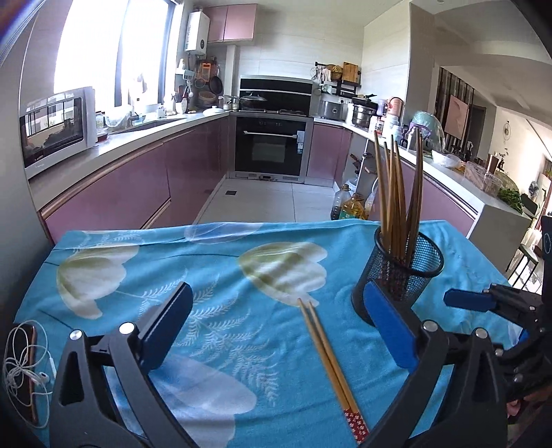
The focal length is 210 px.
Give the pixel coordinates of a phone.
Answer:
(23,396)

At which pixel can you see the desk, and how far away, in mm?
(104, 248), 269 mm

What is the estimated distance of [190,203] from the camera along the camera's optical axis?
4.658ft

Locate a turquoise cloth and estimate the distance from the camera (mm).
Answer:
[242, 345], 193 mm

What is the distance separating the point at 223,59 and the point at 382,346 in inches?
122.12

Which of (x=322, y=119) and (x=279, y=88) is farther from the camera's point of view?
(x=279, y=88)

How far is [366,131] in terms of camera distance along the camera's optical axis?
1.66 m

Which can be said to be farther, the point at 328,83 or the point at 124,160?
the point at 328,83

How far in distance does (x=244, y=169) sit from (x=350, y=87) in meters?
1.81

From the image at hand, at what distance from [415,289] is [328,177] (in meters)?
2.43

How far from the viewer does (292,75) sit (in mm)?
2288

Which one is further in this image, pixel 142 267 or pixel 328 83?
pixel 328 83

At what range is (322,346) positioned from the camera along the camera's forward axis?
0.20m

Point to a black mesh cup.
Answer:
(400,276)

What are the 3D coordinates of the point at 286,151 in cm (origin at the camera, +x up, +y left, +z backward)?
(80.2, -10.2, -231.9)

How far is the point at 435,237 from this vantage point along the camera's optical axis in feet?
1.31

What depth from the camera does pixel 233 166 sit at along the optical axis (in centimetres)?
242.4

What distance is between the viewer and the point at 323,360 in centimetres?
18.1

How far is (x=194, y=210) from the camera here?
4.960 feet

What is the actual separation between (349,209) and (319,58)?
213.0 cm

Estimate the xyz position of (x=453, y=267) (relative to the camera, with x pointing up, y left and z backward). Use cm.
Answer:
(-9.0, -35.5, -31.2)
